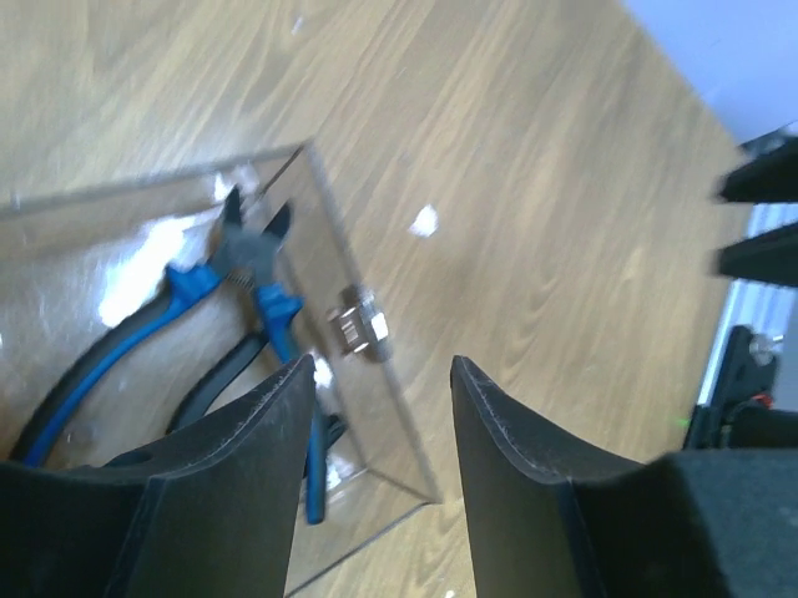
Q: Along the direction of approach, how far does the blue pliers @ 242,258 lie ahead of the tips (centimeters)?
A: 6.5
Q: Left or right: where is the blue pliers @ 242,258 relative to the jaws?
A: left
